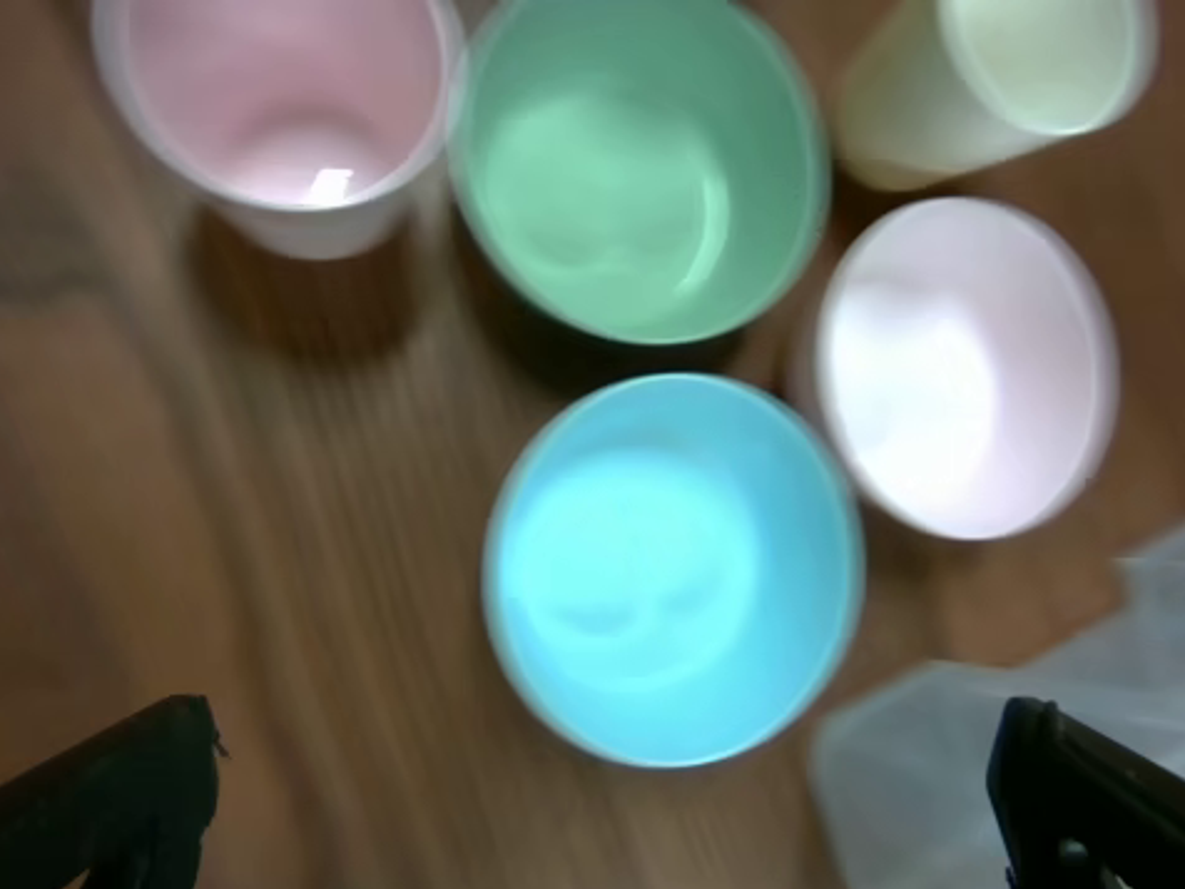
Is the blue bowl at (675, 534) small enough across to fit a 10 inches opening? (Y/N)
Y
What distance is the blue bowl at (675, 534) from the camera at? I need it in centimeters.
29.0 centimeters
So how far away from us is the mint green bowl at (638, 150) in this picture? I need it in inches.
11.7 inches
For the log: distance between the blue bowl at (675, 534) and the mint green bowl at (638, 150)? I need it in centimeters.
14.1 centimeters
